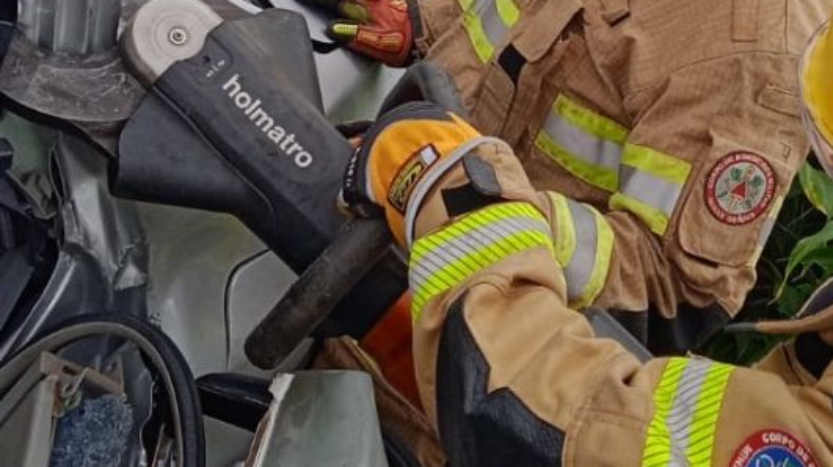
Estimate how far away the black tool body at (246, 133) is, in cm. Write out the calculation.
Edge pixels: (294, 13), (295, 274)
Actual size ≈ 23.8 cm
Size in the image = sqrt((295 - 294)^2 + (274 - 13)^2) = 261 px
Focal length ≈ 1440 px
Depth = focal length * actual size / size in the image = 1440 * 23.8 / 261 = 131.3 cm
